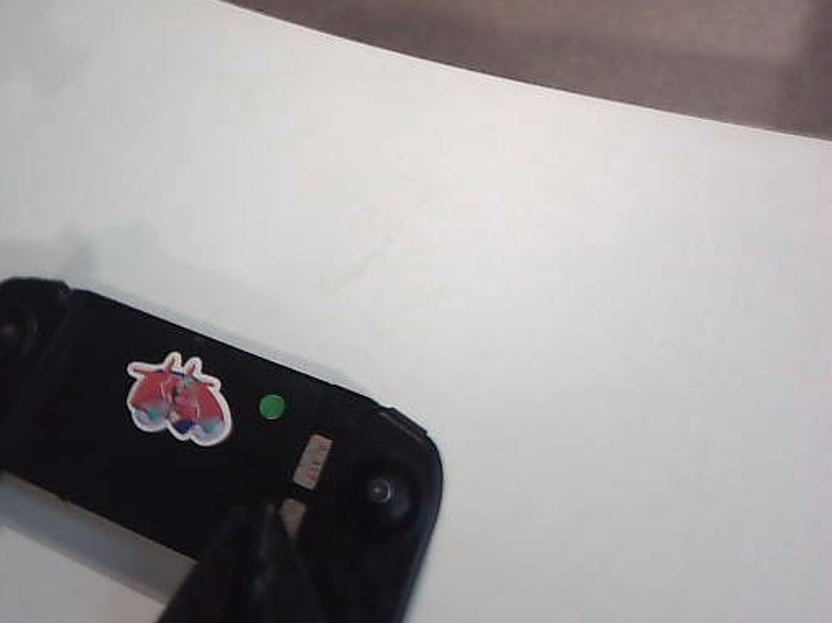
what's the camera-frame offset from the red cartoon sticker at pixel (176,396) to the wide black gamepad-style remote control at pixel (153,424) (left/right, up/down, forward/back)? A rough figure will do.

1cm left, 1cm down, 0cm back.

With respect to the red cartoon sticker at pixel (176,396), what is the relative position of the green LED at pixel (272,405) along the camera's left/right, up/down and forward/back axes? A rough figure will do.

4cm right, 0cm down, 0cm back.

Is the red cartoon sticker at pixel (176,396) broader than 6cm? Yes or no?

No.

